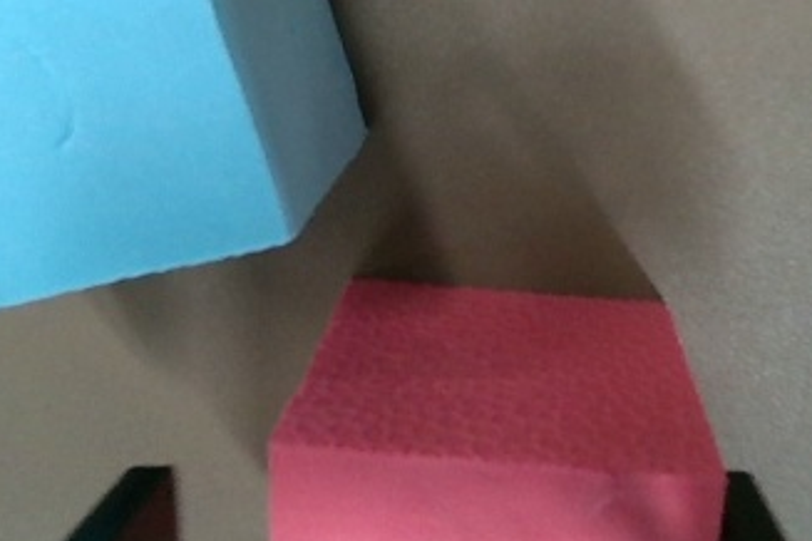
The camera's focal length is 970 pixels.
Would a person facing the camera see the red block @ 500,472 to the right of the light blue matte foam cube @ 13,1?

no

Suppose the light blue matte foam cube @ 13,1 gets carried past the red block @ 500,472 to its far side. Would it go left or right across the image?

right

